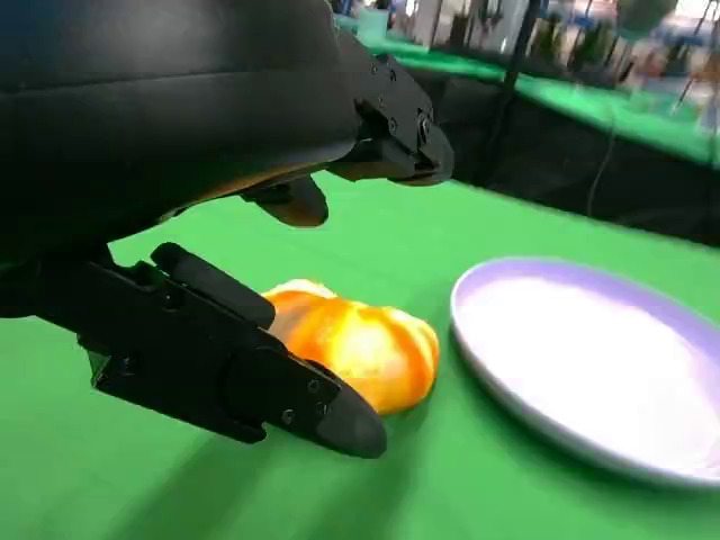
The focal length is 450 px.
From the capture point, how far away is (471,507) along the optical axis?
0.613 feet

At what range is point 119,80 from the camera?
0.057 m

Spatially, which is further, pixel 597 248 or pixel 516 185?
pixel 516 185

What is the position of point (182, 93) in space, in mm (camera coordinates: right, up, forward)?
(-26, 25, 62)

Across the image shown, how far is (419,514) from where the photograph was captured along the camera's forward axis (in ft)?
0.594

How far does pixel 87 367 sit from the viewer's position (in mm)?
223

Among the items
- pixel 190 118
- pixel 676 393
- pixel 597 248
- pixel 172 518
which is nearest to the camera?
pixel 190 118

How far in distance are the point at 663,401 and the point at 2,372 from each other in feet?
1.173

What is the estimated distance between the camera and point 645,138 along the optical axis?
881 mm

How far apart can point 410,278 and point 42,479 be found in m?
0.255

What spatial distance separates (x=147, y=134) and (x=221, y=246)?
12.02 inches

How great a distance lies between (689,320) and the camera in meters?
0.320

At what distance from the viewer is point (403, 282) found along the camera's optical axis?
34.6 centimetres

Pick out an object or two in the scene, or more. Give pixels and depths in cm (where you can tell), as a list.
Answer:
- roll (360, 343)
- plate (585, 360): 28.6 cm

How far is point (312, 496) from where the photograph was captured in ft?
0.592

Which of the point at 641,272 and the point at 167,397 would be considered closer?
the point at 167,397

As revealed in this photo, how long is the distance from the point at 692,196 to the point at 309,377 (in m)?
1.066

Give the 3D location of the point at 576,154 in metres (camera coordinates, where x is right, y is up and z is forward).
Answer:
(0.450, 0.251, 0.942)
